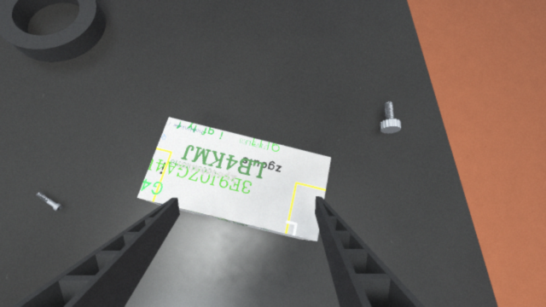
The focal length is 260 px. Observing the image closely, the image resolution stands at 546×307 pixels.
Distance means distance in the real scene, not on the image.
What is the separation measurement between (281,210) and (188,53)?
0.252 metres

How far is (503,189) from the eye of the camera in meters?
1.319

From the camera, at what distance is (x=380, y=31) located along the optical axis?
39.1cm

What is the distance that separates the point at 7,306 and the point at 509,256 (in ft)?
5.619

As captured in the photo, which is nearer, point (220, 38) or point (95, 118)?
point (95, 118)

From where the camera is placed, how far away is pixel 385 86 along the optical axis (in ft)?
1.189

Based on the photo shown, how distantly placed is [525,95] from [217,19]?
6.347 feet

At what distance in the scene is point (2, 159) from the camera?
0.287 m

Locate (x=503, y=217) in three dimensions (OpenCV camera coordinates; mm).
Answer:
(1137, 313, 1274)

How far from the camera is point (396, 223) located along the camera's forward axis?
0.306 m

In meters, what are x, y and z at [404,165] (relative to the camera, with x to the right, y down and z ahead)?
(0.168, 0.016, 0.329)

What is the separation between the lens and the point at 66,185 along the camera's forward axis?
284 mm

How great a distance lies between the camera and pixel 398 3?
0.412m

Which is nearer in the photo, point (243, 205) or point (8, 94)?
point (243, 205)

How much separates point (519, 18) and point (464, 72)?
2.201ft

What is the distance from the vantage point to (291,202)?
23.2 centimetres

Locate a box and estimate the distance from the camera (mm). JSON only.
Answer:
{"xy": [237, 179], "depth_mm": 234}

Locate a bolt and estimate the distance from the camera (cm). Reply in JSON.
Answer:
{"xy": [49, 201], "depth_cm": 27.2}

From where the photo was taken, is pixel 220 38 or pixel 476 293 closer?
pixel 476 293
